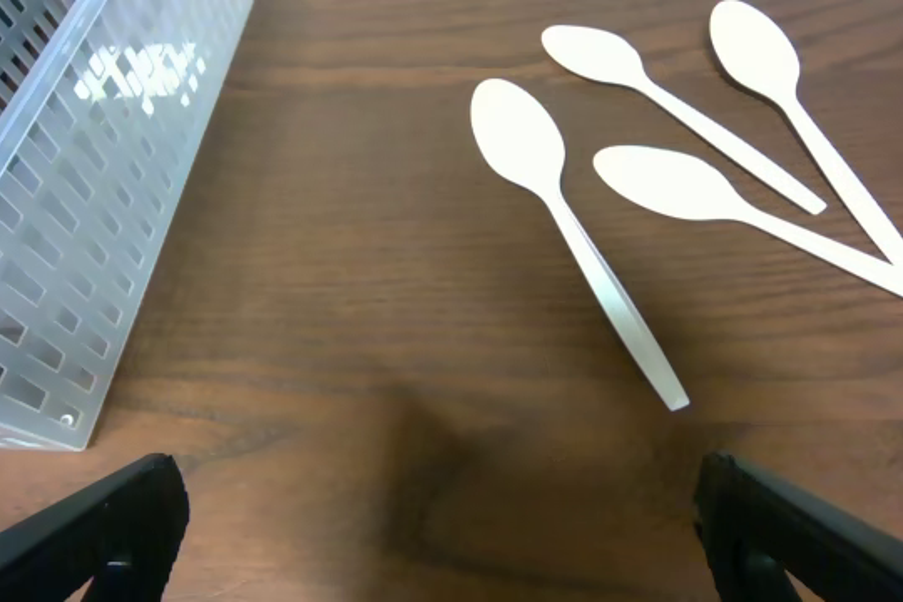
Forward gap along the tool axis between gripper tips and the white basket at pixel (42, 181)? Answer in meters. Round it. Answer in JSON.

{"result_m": 0.10}

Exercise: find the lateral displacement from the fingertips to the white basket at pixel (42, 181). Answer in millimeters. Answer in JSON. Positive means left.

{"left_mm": 124}

